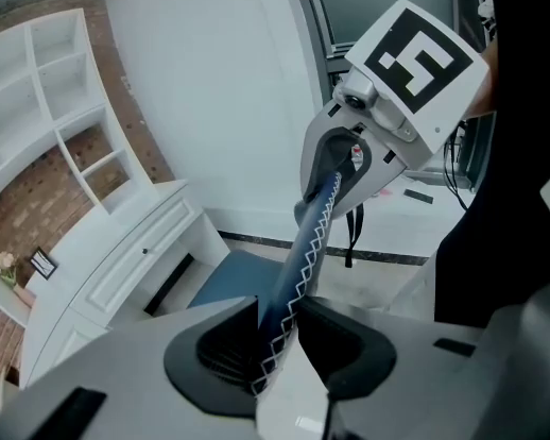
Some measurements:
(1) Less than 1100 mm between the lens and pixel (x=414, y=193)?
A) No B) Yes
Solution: B) Yes
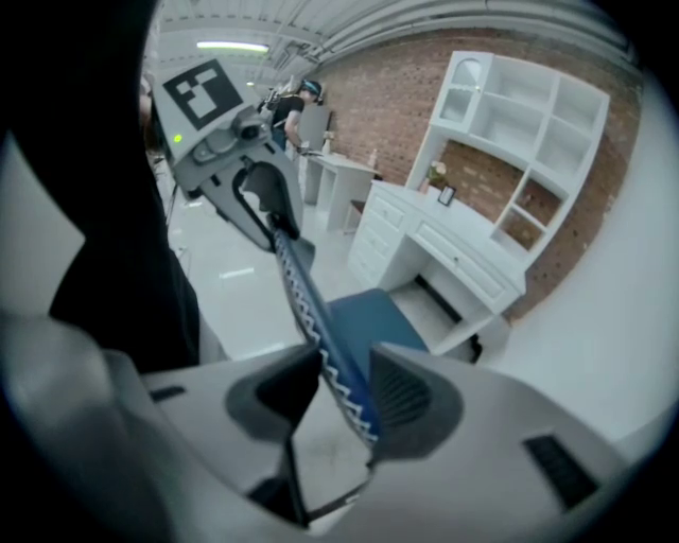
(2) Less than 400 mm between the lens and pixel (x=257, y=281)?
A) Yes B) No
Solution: B) No
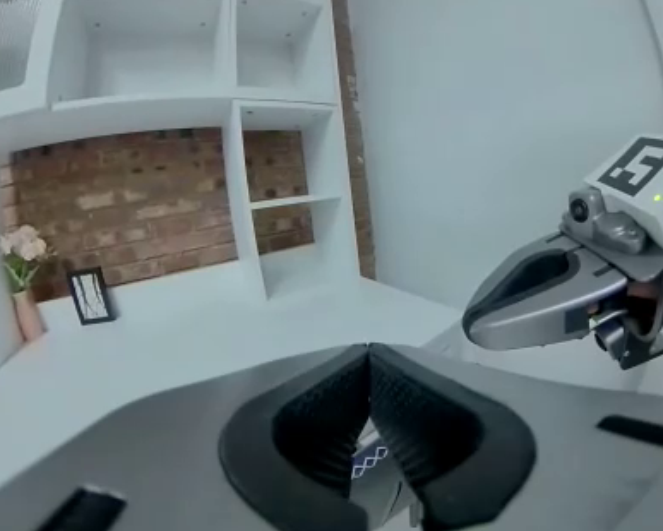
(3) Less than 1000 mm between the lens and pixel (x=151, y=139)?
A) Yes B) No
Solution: A) Yes
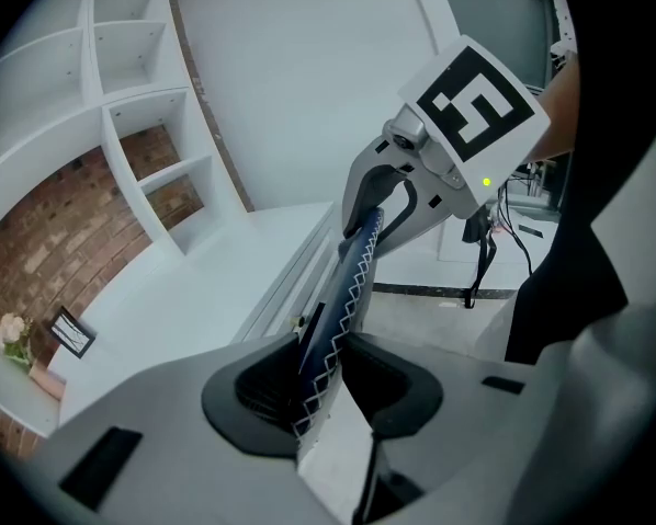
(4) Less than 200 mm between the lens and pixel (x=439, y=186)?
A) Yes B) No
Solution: A) Yes
